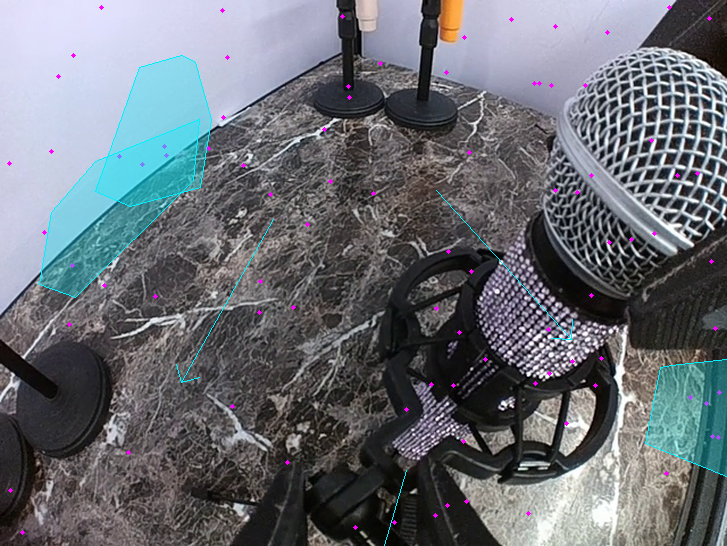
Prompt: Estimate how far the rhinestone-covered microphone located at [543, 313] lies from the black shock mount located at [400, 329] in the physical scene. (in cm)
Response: 5.4 cm

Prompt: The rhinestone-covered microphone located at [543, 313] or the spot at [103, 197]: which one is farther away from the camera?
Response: the spot at [103, 197]

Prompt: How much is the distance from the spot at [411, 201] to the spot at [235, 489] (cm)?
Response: 33.3 cm

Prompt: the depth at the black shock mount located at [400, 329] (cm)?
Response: 12.9 cm

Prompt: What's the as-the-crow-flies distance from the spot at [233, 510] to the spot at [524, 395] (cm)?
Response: 23.9 cm

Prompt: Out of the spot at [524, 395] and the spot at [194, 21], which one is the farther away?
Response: the spot at [194, 21]

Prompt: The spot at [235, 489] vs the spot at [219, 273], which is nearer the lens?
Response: the spot at [235, 489]

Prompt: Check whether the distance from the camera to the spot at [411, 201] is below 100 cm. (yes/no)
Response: yes

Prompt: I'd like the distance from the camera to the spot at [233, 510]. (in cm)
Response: 24.0 cm

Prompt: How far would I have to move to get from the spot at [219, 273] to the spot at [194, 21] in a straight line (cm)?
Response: 36.1 cm

